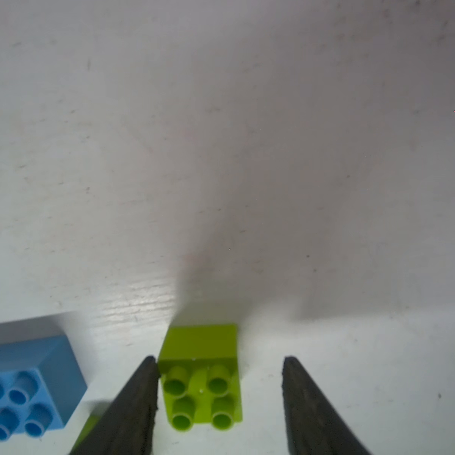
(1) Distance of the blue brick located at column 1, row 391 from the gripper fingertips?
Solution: 0.089 m
